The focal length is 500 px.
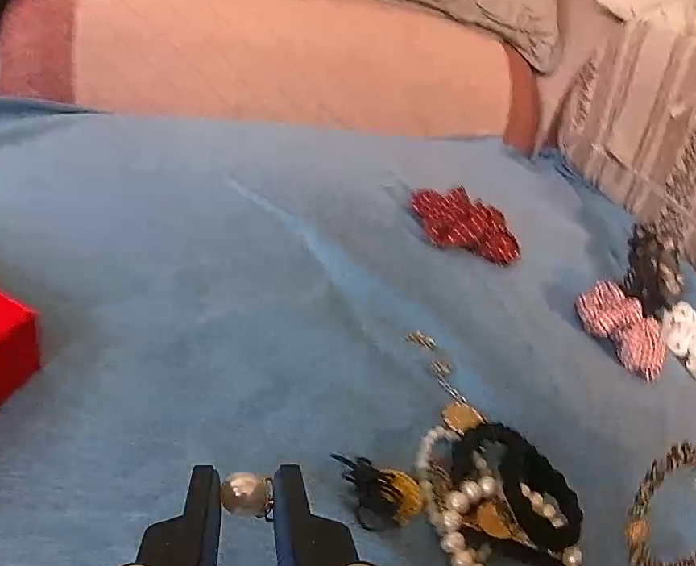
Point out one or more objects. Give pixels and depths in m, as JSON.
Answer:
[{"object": "blue blanket", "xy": [170, 297], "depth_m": 0.264}]

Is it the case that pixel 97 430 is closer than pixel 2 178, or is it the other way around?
pixel 97 430

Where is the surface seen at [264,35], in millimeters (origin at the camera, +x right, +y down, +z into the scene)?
(-87, -307, 551)

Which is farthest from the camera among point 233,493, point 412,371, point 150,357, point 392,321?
point 392,321

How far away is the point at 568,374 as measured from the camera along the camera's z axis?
327 mm

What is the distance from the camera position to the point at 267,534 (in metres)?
0.169

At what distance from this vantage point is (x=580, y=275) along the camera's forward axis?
18.48 inches

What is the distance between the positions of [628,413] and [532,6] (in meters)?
0.697

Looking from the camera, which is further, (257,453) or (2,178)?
(2,178)

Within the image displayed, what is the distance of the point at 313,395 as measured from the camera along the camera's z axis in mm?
239

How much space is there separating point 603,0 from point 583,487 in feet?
2.777

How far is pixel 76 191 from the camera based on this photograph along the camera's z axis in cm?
32.6

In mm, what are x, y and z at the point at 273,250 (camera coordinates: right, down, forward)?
(-50, -22, 333)

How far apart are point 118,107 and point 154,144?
138 mm

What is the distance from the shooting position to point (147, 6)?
480 millimetres

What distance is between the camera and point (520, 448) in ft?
0.786

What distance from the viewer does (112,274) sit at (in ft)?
0.868

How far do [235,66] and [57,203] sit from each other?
1.067 feet
